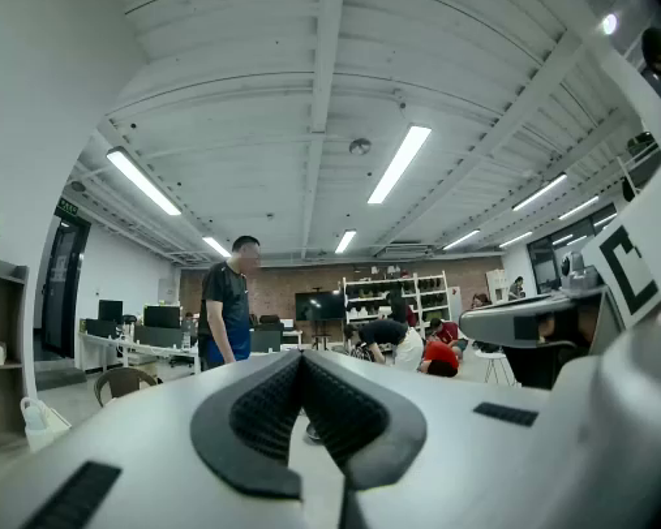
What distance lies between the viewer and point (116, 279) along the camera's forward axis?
225.2cm

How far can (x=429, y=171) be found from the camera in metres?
2.384

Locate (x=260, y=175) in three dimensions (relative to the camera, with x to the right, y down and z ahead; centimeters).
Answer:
(-80.7, -106.3, 209.4)

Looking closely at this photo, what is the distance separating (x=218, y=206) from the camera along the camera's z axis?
8.356 ft

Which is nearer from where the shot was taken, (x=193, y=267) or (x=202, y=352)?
(x=202, y=352)

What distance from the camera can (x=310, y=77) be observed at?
3.633 feet

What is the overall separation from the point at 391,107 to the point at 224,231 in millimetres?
3290

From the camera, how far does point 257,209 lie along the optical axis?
280.5 centimetres

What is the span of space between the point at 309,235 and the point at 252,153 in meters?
2.378

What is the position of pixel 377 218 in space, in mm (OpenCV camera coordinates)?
(875, -843, 3600)

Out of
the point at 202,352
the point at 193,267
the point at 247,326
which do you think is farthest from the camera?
the point at 193,267

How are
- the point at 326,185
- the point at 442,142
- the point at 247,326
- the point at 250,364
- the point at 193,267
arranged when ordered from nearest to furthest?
the point at 250,364 → the point at 247,326 → the point at 442,142 → the point at 326,185 → the point at 193,267

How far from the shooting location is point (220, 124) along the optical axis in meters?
1.333

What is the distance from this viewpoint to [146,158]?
1.277m

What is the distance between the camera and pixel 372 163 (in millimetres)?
2168

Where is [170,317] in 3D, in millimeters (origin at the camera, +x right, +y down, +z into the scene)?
(-1893, 668, 1861)

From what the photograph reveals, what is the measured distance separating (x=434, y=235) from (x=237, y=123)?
15.565 feet

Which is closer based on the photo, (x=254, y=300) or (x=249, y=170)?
(x=249, y=170)

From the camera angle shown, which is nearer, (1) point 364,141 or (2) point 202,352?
(2) point 202,352

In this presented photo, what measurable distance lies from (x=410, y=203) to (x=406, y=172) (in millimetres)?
895

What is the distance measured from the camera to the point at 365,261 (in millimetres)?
4981

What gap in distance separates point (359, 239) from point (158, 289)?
470.4cm

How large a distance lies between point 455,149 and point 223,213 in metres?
3.286
